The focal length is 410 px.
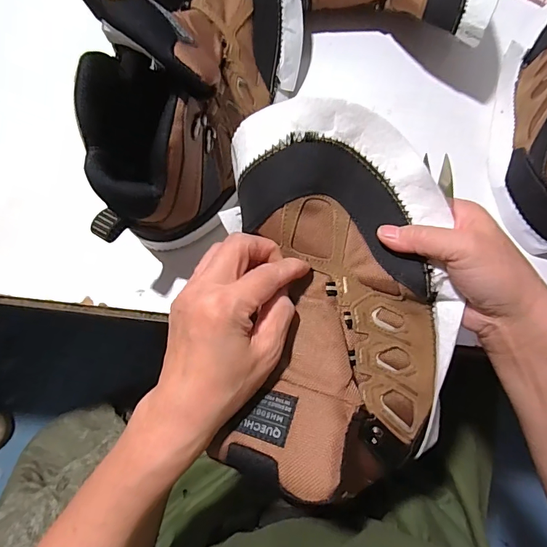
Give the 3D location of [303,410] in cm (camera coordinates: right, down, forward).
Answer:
(1.8, 8.1, 24.1)

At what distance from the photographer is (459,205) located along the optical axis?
0.272 m

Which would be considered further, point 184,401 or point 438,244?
point 438,244

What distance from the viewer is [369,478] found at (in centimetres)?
28.5

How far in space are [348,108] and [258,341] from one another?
0.159 meters

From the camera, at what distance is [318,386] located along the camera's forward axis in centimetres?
24.8

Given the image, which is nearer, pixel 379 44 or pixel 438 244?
pixel 438 244

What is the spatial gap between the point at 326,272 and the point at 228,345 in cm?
9.3

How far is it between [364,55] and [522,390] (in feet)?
1.194

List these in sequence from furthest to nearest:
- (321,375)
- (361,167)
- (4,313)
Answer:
(4,313) → (361,167) → (321,375)

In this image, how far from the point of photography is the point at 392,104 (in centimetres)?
43.4

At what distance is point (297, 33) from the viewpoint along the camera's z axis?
401 millimetres

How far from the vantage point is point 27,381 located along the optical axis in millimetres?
1156

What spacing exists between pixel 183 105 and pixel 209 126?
0.158 ft

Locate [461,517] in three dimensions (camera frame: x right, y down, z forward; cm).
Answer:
(21.3, 27.7, 46.3)

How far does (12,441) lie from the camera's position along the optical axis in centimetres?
107.0

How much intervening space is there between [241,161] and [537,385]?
0.794 feet

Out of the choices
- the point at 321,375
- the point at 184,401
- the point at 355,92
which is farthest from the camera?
the point at 355,92

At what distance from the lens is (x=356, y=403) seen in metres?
0.243

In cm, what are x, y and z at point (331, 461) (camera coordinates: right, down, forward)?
(3.2, 10.5, 22.7)

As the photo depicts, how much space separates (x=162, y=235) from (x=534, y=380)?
0.288m

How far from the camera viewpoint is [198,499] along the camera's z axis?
1.517 feet

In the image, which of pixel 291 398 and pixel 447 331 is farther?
pixel 447 331
